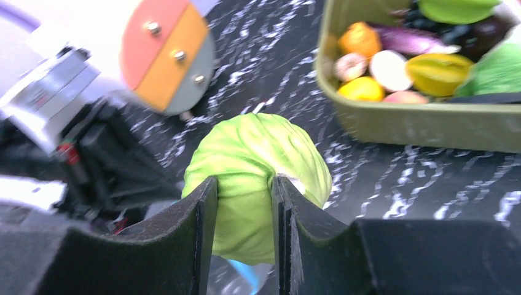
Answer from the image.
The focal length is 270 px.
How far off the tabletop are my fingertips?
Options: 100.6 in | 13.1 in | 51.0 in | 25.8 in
13.1 in
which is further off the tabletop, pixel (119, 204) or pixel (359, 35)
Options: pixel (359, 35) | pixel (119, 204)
pixel (119, 204)
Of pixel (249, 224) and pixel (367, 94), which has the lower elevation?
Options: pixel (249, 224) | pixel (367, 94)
pixel (367, 94)
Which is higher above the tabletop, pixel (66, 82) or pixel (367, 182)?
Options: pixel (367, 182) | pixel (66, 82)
pixel (66, 82)
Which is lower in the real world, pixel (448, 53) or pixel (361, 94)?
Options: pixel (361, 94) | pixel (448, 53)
pixel (448, 53)
